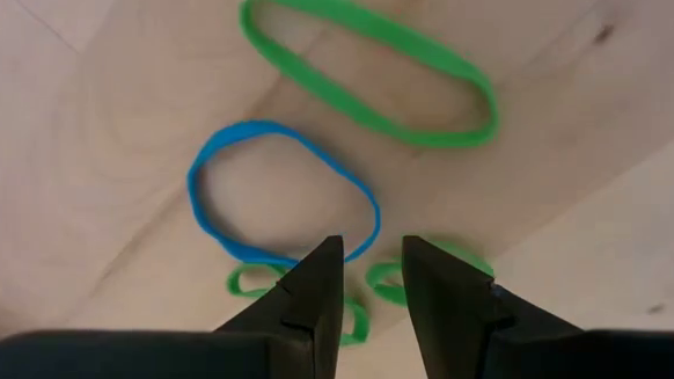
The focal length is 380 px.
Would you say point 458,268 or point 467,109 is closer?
point 458,268

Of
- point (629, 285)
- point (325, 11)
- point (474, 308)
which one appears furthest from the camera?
point (629, 285)

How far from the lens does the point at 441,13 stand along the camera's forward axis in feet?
0.326

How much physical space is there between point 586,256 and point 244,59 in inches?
5.01

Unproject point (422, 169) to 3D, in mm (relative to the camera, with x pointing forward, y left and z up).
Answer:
(118, -27, 6)

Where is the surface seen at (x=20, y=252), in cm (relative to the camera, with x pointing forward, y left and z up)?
(14.6, 12.4, -2.5)

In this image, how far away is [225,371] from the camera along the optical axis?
35 millimetres

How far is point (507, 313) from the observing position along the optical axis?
0.063 metres

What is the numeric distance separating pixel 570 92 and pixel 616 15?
0.81 inches

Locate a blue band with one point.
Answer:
(284,196)

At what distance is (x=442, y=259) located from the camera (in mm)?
88

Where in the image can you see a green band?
(365,63)

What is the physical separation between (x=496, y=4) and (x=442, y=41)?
0.051ft

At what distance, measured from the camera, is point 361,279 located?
13.7cm

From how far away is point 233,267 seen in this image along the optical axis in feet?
0.459

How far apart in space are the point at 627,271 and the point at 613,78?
6.7cm

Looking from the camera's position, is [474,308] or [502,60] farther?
[502,60]

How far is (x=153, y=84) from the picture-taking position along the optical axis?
0.114 m

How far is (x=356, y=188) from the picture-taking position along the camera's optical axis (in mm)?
122
